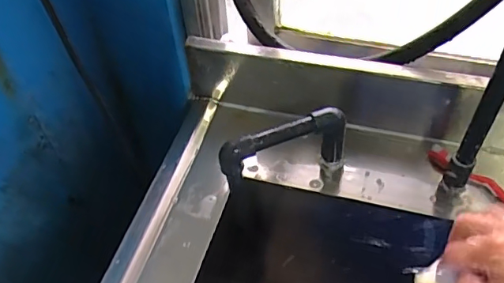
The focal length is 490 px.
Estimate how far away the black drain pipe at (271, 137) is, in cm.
58.4
